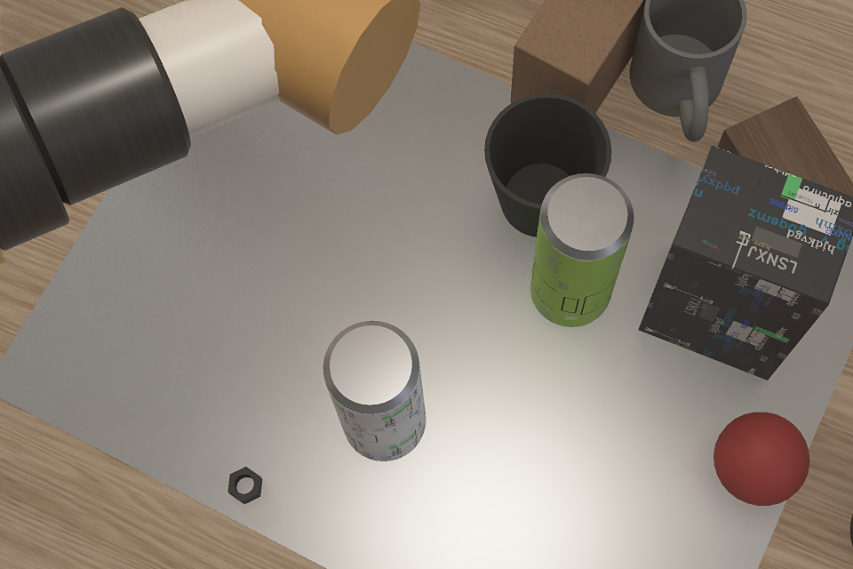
How far back from the lens is the cup @ 542,152? Answer in a sentence.
The camera sees the cup @ 542,152 at a depth of 90.2 centimeters.

which of the ball @ 761,459 and the spot at 513,88 does the camera see from farther away
Answer in a sentence.
In this photo, of the ball @ 761,459 and the spot at 513,88, the more distant one is the spot at 513,88.

Is the spot at 534,301 nearer the camera than the spot at 836,200, or is it the reverse? Answer in a sentence.
Between the spot at 534,301 and the spot at 836,200, the one closer to the camera is the spot at 836,200.

Check whether the distance from the camera to the box @ 750,264 exceeds 180 centimeters. Return a boolean.
false

As seen in the photo, which lies farther from the camera: the spot at 570,152 or the can @ 579,248? Answer in a sentence.
From the camera's viewpoint, the farther of the spot at 570,152 and the can @ 579,248 is the spot at 570,152.

